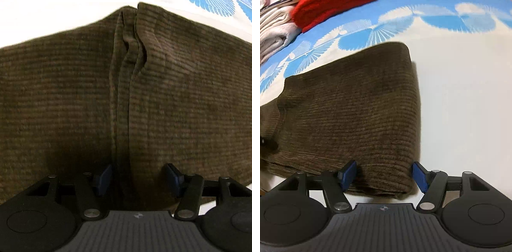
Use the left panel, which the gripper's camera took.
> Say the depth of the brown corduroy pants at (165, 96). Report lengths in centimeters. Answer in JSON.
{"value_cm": 16.2}
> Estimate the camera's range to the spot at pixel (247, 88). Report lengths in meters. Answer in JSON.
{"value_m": 0.192}
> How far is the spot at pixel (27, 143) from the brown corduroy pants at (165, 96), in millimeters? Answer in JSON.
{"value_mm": 152}
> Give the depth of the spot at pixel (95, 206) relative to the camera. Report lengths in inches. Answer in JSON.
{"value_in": 2.6}
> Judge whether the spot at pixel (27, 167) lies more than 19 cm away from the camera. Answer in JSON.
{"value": false}
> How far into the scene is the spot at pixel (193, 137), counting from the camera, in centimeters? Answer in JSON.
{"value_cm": 16.9}
